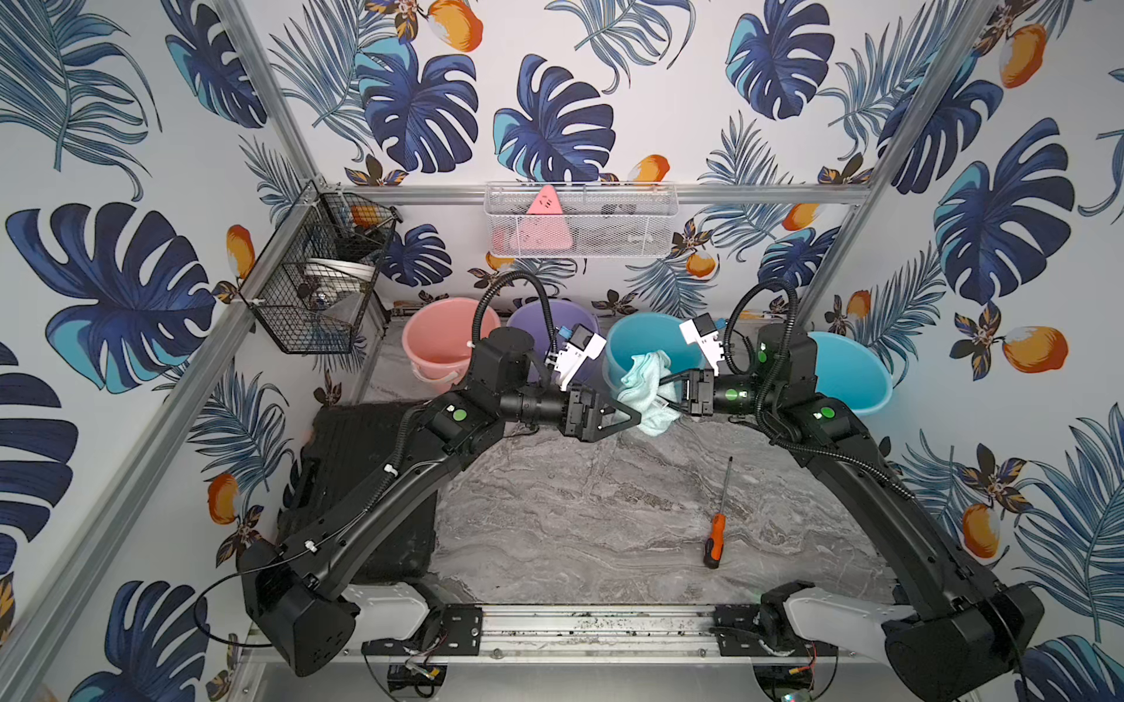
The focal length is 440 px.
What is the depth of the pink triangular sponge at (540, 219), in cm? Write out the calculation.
Real span ~ 12.4 cm
Edge pixels: (540, 188), (540, 250)
Span in pixels = 250 - 188 = 62 px
Distance = focal length * real span / span in pixels = 440 * 12.4 / 62 = 88.0 cm
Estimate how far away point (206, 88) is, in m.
0.675
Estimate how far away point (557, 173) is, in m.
0.932
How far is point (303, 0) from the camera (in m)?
0.706
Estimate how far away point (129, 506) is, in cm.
51.1
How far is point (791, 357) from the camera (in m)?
0.525
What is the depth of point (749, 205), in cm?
99.2
